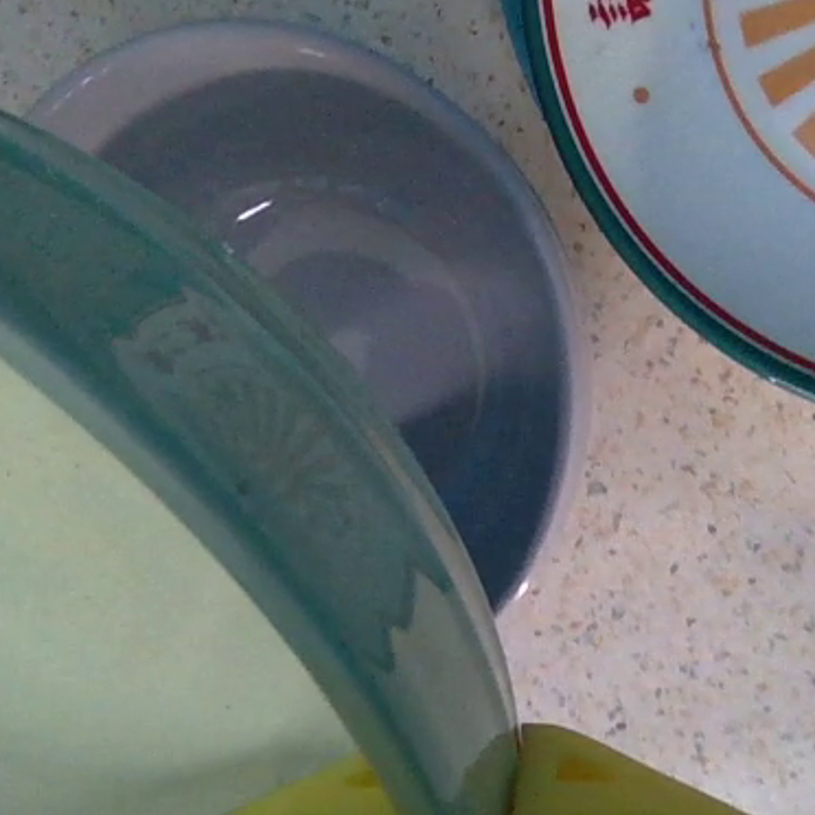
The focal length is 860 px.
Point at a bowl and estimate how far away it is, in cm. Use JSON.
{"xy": [303, 150], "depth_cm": 21.5}
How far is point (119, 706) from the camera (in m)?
0.130
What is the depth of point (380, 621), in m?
0.063
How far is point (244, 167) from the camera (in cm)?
22.2
